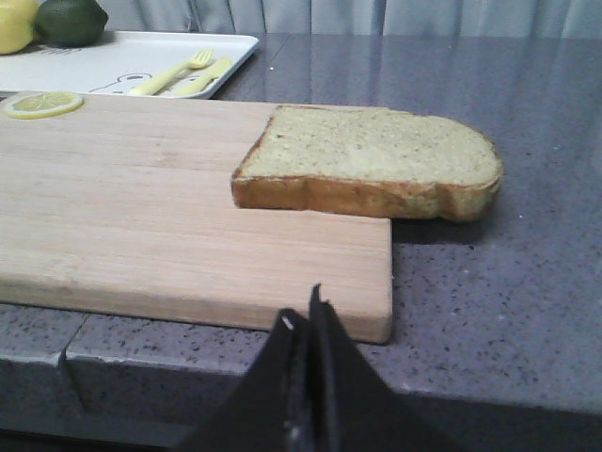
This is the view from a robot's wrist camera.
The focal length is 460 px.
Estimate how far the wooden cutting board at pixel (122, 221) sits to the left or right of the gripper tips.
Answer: left 9.4 centimeters
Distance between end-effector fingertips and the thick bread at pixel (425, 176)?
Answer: about 15.0 centimeters
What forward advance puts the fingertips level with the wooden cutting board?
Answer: about 12.5 centimeters
